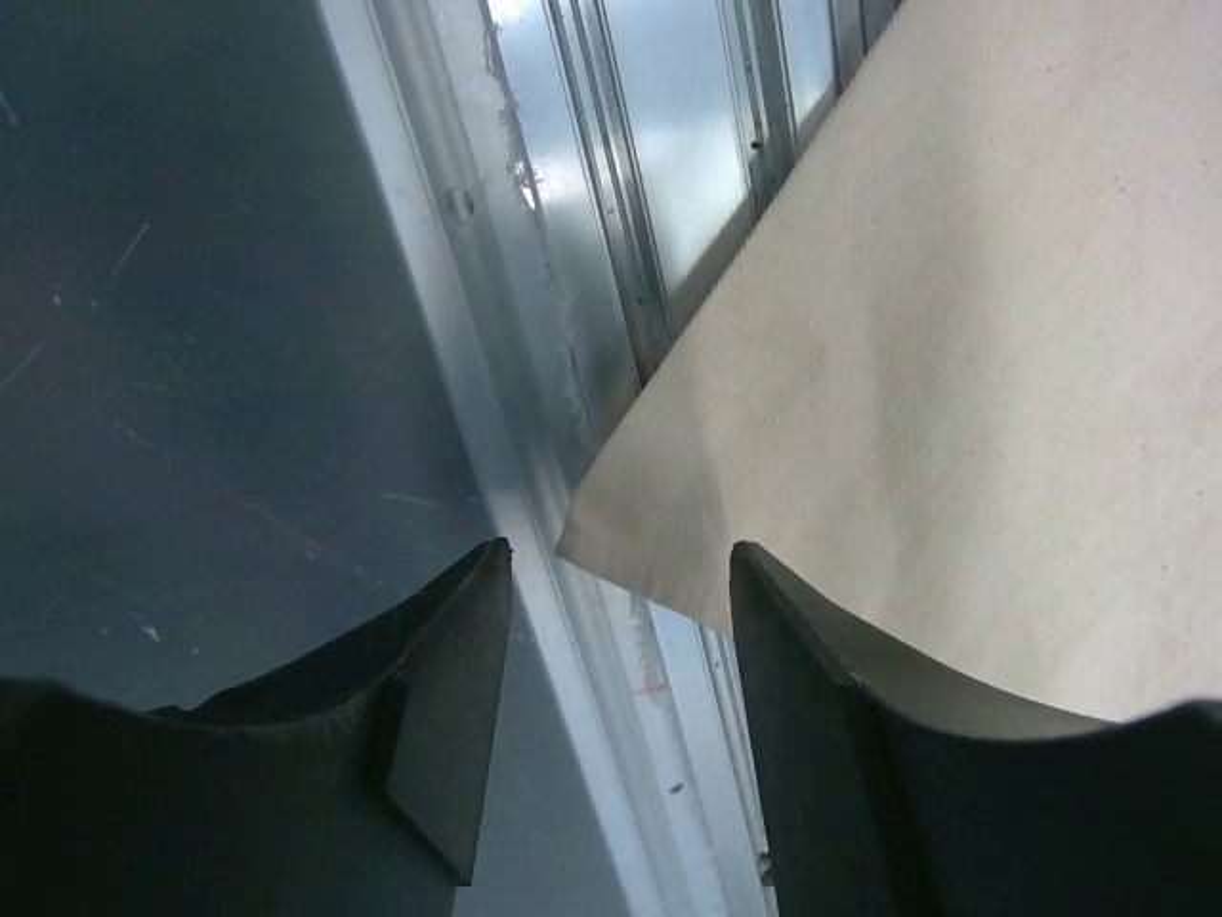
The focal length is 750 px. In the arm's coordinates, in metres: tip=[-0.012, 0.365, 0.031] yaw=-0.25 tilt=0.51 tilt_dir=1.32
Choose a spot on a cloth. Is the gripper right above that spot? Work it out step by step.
Cloth: at (944, 386)
Going straight down, the gripper lands at: (619, 520)
Gap right in the image: about 0.068 m
Gap up in the image: about 0.031 m
Image right, in the arm's axes = (cos(yaw), sin(yaw)) = (cos(-0.25), sin(-0.25)) = (0.969, -0.247)
Image up, in the arm's axes = (-sin(yaw), cos(yaw)) = (0.247, 0.969)
Move = gap right * image right + gap up * image up = 0.068 * (0.969, -0.247) + 0.031 * (0.247, 0.969) = (0.074, 0.013) m
Goal = tip + move = (-0.012, 0.365) + (0.074, 0.013) = (0.062, 0.378) m
Length of the move = sqrt(0.074^2 + 0.013^2) = 0.075 m
Lined up (within 0.02 m)? 0.075 >= 0.02, so no
